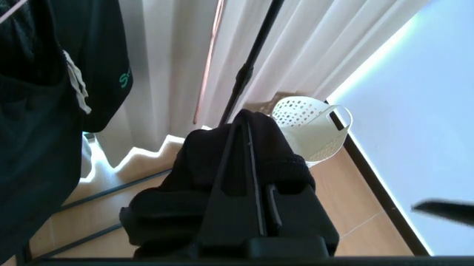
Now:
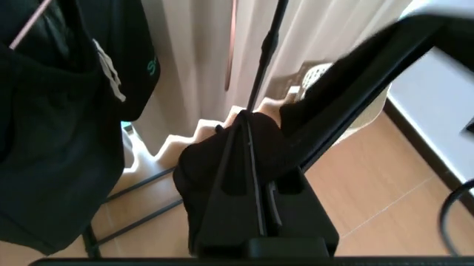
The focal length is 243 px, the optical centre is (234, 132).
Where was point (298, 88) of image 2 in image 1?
[268, 115]
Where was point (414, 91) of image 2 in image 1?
[370, 131]
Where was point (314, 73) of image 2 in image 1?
[284, 103]
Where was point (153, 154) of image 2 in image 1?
[113, 166]
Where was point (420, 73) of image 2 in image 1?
[376, 116]
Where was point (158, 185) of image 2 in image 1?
[115, 199]
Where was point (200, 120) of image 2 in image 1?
[168, 136]
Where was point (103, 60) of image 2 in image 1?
[72, 72]
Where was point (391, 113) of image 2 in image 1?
[350, 148]
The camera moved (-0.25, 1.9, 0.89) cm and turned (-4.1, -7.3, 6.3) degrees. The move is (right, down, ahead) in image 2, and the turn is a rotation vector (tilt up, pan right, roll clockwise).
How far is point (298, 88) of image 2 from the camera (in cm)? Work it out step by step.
In image 1: (268, 115)
Lens distortion: small
Corrected for the turn = (268, 115) rotated by (4.1, 7.3, -6.3) degrees = (298, 91)
Parallax in y = 91 - 88 = 3 px, too small to triangulate
Estimated depth ≈ 137.7 cm
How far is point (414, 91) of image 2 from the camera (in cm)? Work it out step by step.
In image 1: (370, 131)
Lens distortion: small
Corrected for the turn = (370, 131) rotated by (4.1, 7.3, -6.3) degrees = (413, 95)
Parallax in y = 95 - 91 = 4 px, too small to triangulate
Estimated depth ≈ 125.6 cm
